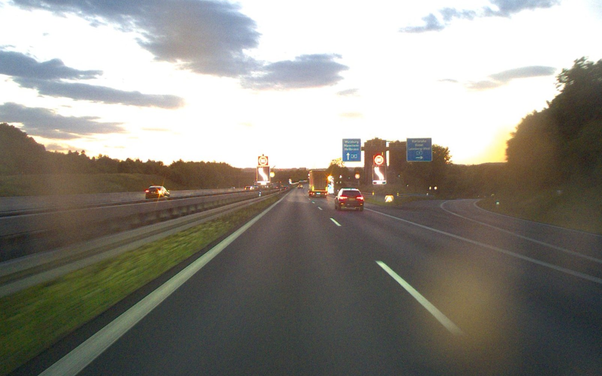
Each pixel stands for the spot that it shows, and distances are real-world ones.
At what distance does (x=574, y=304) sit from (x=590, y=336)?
6.05 feet

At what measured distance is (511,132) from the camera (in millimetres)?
71559

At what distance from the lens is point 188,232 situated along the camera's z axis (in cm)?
1594

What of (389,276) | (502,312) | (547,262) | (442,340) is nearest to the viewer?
(442,340)

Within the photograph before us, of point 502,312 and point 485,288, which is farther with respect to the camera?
point 485,288

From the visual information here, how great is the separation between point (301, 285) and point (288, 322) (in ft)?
8.25

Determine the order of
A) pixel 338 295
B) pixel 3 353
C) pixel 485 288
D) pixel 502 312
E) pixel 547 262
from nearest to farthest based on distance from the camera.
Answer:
1. pixel 3 353
2. pixel 502 312
3. pixel 338 295
4. pixel 485 288
5. pixel 547 262

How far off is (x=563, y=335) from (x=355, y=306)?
2545 mm

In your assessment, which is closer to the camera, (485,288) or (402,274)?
(485,288)

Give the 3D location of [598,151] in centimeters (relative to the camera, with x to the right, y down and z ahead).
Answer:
(1994, -233, 4023)

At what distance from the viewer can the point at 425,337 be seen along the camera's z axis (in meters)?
6.19

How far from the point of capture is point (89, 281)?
881 centimetres

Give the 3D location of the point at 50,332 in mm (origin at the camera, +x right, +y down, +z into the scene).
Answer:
(-2623, 1443, 6397)

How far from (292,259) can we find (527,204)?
40557 millimetres

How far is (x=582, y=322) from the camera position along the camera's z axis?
7.06 metres

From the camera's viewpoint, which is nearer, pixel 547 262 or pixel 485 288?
pixel 485 288

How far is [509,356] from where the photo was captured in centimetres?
567

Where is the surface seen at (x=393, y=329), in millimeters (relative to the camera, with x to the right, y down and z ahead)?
(1001, 1464, 6574)

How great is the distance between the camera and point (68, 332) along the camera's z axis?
21.0 feet

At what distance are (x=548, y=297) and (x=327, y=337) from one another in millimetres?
4017

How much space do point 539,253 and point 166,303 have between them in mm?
10346

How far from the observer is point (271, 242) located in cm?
1679

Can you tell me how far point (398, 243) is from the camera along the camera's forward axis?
16.6 m
